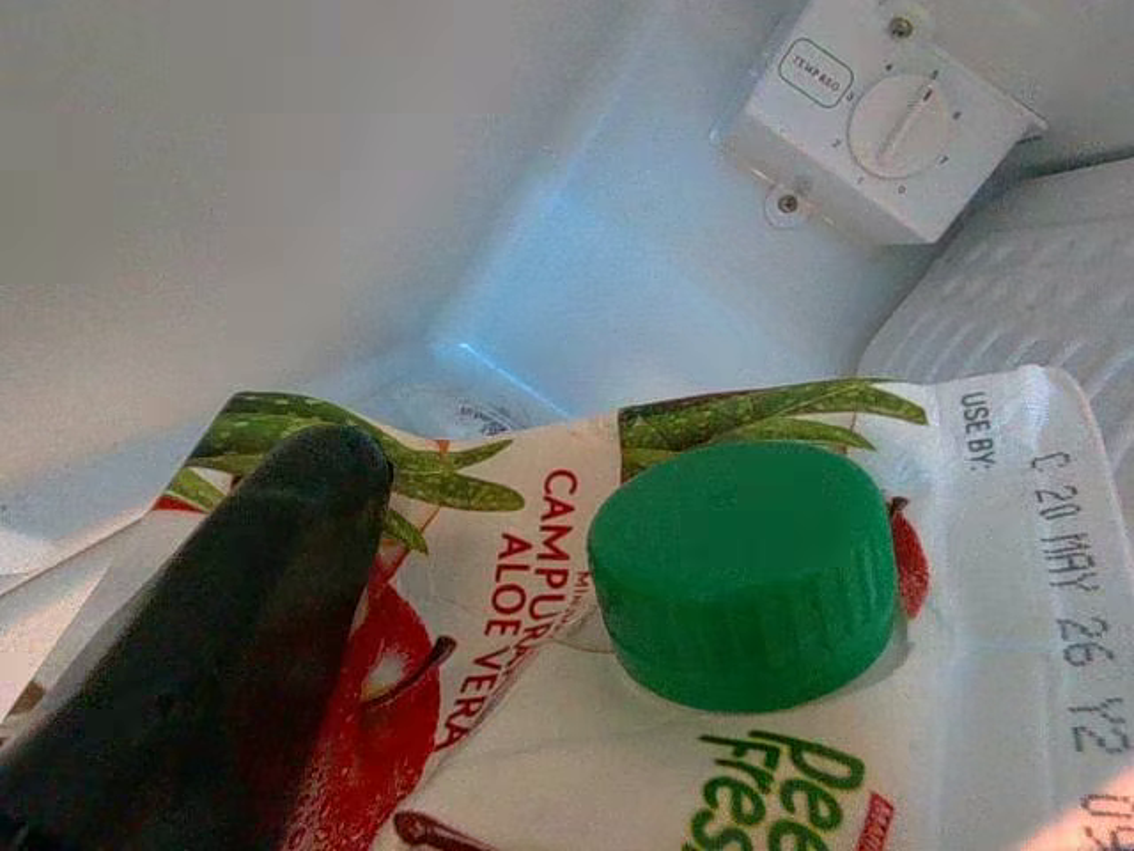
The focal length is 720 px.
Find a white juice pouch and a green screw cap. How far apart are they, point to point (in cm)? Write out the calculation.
White juice pouch: pixel (486, 726), depth ≈ 7.0 cm
Green screw cap: pixel (746, 575), depth ≈ 6.2 cm
Difference in the image plane ≈ 2.9 cm
Depth difference = 7.0 − 6.2 = 0.8 cm
Distance = √(difference in the image plane² + depth difference²) = √(2.9² + 0.8²) = 3.0 cm
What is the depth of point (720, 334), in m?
0.30
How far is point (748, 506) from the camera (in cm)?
7.0
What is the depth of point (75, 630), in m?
0.08
